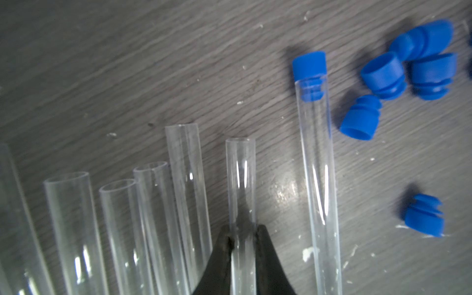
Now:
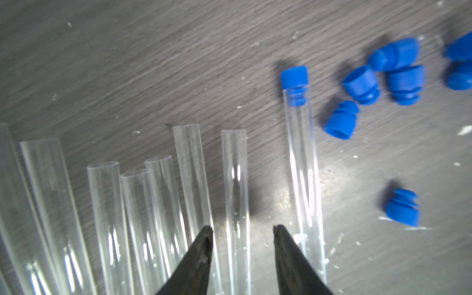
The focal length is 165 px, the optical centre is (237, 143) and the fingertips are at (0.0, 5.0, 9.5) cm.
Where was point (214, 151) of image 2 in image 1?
[210, 156]
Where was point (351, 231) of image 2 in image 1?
[365, 242]
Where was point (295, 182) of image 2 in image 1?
[305, 190]
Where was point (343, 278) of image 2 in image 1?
[356, 293]
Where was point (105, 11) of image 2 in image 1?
out of view
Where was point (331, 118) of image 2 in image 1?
[349, 116]
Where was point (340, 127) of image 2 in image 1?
[360, 126]
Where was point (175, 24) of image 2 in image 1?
[159, 0]
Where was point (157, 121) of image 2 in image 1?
[138, 120]
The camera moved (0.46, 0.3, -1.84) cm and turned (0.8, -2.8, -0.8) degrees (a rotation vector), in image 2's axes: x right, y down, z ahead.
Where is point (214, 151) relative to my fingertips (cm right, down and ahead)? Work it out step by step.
Same point in image 1: (210, 156)
Lens distortion: small
Without the rotation = (210, 156) rotated by (-0.8, 2.8, 0.8) degrees = (218, 158)
Shift in y = 158 - 151 = 7 px, too small to triangulate
Depth ≈ 10.9 cm
Right of the camera = (x - centre x) * depth / focal length = (214 - 237) * 10.9 / 165 = -1.5 cm
Down from the camera = (y - centre y) * depth / focal length = (151 - 143) * 10.9 / 165 = 0.5 cm
From the fingertips = (right, down, depth) - fingertips = (-1.5, 0.5, 10.9) - (0.0, 5.0, 9.5) = (-1.5, -4.5, 1.4) cm
If I closed now, would that point be between the fingertips? no
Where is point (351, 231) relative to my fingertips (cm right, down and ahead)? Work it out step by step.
Same point in image 1: (365, 242)
Lens distortion: small
Without the rotation = (365, 242) rotated by (-0.8, 2.8, 0.8) degrees = (378, 251)
Shift in x = 378 - 351 = 27 px
Pixels from centre = 378 - 237 = 141 px
Depth = (focal length * move right - pixels from centre * move ahead) / shift = (165 * 0.46 - 141 * (-1.84)) / 27 = (75.9 - (-259.44)) / 27 = 335.34 / 27 = 12.4 cm
Right of the camera ≈ 8.6 cm
Down from the camera ≈ 6.2 cm
From the fingertips = (right, down, depth) - fingertips = (8.6, 6.2, 12.4) - (0.0, 5.0, 9.5) = (8.6, 1.2, 2.9) cm
If I closed now, would that point be between the fingertips? no
